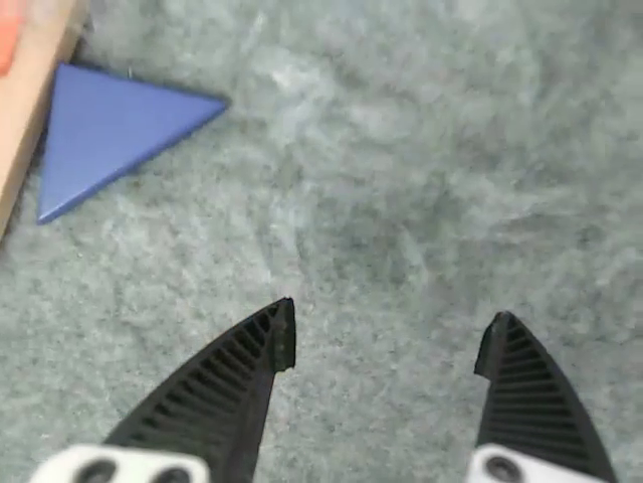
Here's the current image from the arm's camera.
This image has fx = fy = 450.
<question>whats closer to the camera the dark blue triangle @ (112, 132) or pixel (48, 425)</question>
<answer>The dark blue triangle @ (112, 132).</answer>
<question>Tell me the distance between the dark blue triangle @ (112, 132) and pixel (272, 232). Roughly is fine.</question>
<answer>2 inches.</answer>
<question>which of pixel (272, 232) and pixel (552, 460) does the camera see from farther away</question>
<answer>Pixel (272, 232).</answer>
<question>Work out how far pixel (444, 43) is from the camera's viewpoint. Roughly is fine.</question>
<answer>5 inches.</answer>
<question>i need the depth for pixel (17, 211)
Roughly is fine.</question>
<answer>6 inches.</answer>
<question>Tell me the distance from the viewpoint to pixel (137, 298). Roughly is fine.</question>
<answer>6 inches.</answer>
<question>How far back from the lens is pixel (35, 378)? Roughly is fine.</question>
<answer>6 inches.</answer>
